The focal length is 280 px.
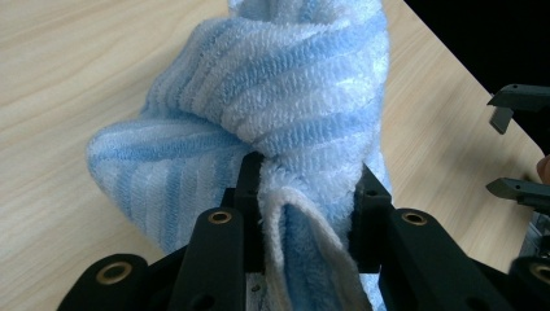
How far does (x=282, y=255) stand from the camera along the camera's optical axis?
3.15 inches

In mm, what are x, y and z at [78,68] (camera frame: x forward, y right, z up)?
(191, -134, 60)

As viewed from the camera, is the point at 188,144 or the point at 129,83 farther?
the point at 129,83

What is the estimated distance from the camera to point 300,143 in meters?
0.09

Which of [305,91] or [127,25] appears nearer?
[305,91]

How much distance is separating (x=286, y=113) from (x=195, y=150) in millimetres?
55

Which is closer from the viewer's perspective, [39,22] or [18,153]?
[18,153]

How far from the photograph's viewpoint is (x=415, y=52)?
0.32 metres

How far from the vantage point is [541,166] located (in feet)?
0.92

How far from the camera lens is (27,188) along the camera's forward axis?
16.0 centimetres

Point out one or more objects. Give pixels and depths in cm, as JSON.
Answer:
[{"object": "towel", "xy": [273, 117], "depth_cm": 8.8}]

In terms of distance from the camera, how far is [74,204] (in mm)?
165

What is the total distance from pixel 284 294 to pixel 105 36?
0.717 feet

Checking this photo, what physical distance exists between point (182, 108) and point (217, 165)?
1.48 inches

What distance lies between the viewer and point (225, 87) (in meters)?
0.10

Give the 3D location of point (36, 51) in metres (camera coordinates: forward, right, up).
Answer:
(0.185, -0.158, 0.069)

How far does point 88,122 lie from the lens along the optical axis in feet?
0.60

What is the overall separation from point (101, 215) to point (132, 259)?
13.1cm
